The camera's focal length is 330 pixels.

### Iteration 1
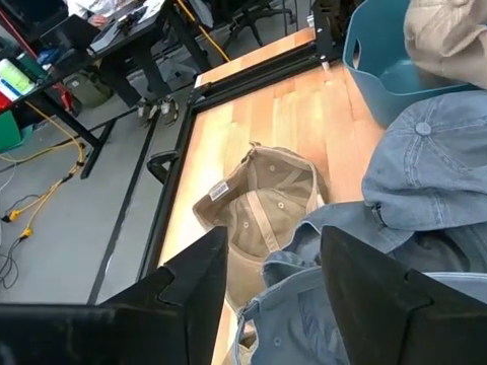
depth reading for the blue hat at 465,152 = 0.32 m
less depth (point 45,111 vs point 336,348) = Point 336,348
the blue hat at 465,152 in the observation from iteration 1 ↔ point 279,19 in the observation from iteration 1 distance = 2.97 m

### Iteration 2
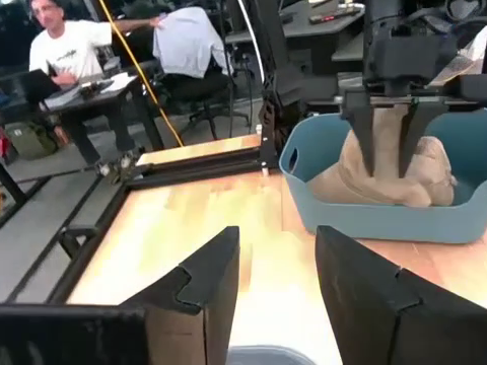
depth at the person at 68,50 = 2.34 m
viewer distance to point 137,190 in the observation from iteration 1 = 2.43 m
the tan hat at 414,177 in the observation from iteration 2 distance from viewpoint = 0.38 m
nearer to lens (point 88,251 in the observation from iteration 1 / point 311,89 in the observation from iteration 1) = Point 311,89 in the observation from iteration 1
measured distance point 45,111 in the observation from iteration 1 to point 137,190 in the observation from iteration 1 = 1.47 m
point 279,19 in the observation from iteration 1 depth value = 2.93 m
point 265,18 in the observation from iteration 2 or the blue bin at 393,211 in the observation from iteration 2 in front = The blue bin at 393,211 in the observation from iteration 2
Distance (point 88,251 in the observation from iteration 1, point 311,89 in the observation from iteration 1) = 2.12 m
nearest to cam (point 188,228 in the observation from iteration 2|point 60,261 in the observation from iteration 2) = Point 188,228 in the observation from iteration 2
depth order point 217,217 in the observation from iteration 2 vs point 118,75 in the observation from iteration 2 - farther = Point 118,75 in the observation from iteration 2
